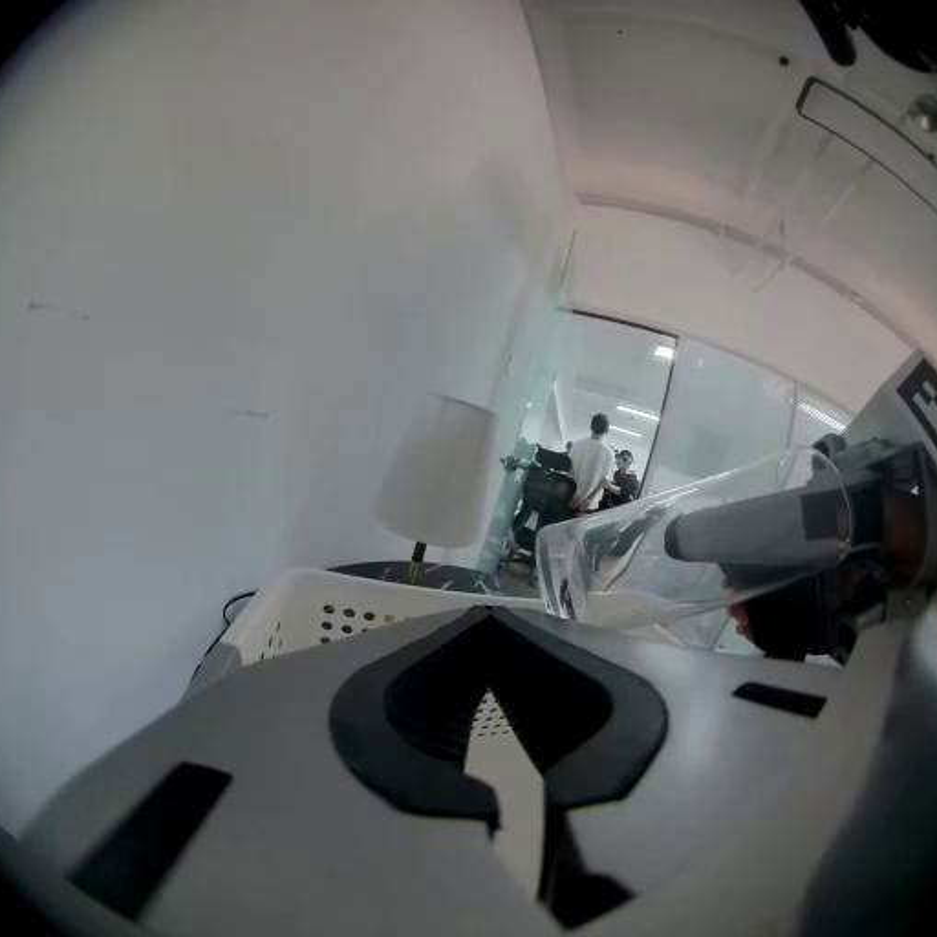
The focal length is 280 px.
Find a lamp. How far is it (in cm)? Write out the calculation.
Position in the image: (438, 476)
Edges: (383, 483), (483, 495)
Apparent size = sqrt((483 - 383)**2 + (495 - 483)**2) = 101 px
Real size ~ 12.4 cm
Distance from the camera = focal length * real size / apparent size = 280 * 12.4 / 101 = 34.4 cm
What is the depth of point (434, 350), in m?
0.669
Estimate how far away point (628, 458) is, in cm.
206.4
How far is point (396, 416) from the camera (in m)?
0.612
